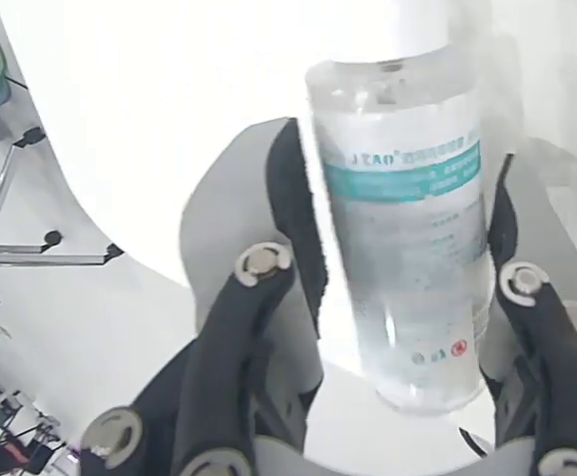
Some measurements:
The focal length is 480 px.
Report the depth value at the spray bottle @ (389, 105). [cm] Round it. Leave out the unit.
9
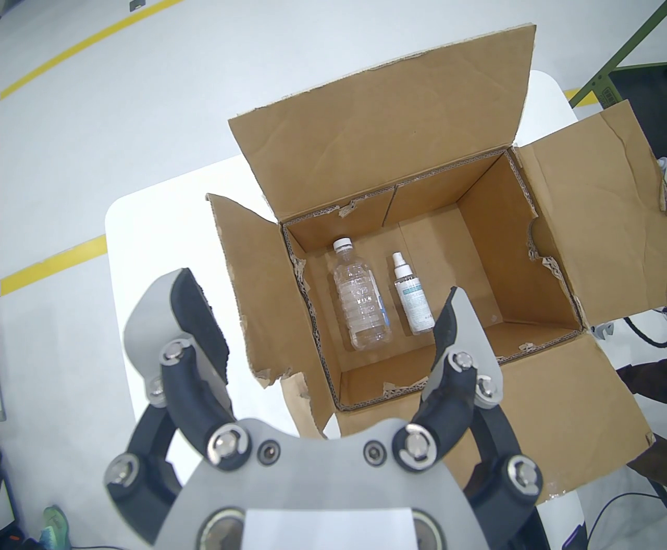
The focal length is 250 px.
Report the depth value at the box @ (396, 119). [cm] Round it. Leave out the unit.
25
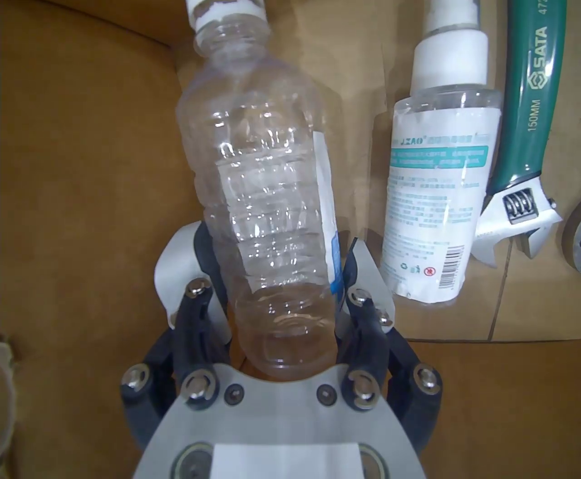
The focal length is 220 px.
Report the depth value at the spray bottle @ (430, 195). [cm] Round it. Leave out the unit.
8
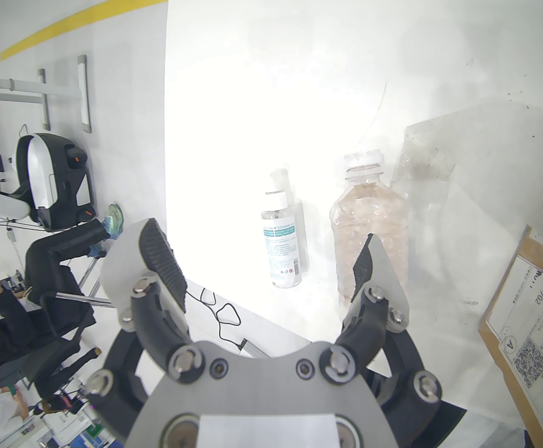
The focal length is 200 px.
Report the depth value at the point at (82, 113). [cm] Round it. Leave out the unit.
129
